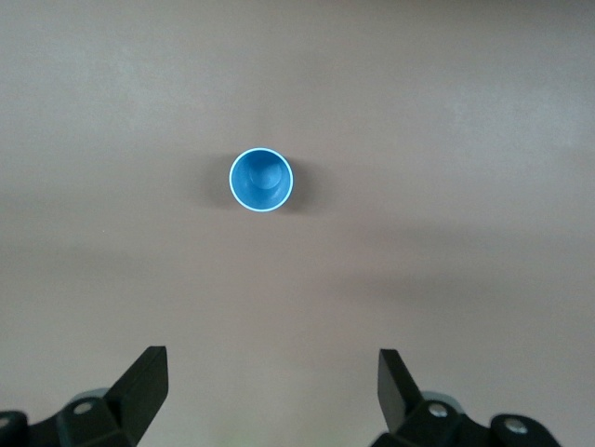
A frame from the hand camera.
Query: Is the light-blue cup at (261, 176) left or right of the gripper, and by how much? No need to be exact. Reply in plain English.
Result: The lateral shift required before the jaws line up with the light-blue cup at (261, 176) is 4 cm left.
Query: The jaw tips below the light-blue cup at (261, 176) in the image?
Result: Yes.
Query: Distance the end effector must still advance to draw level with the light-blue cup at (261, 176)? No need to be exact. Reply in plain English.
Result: Along where the gripper points, the separation between its tips and the light-blue cup at (261, 176) is 39 cm.
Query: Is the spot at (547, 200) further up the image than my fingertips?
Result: Yes.
